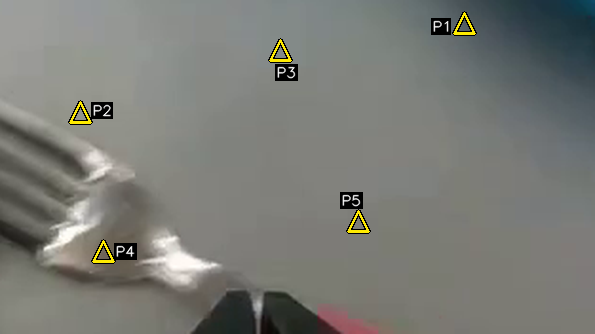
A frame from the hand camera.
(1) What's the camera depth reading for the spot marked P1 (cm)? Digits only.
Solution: 13.7
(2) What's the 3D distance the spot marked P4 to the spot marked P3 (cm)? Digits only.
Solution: 5.8
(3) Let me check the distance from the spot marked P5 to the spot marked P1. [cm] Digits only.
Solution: 4.7
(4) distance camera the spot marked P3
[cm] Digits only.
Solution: 13.8
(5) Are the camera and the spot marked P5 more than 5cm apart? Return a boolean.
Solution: True
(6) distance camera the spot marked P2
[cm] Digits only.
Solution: 13.7
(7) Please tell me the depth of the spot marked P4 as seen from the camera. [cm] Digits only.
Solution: 12.6
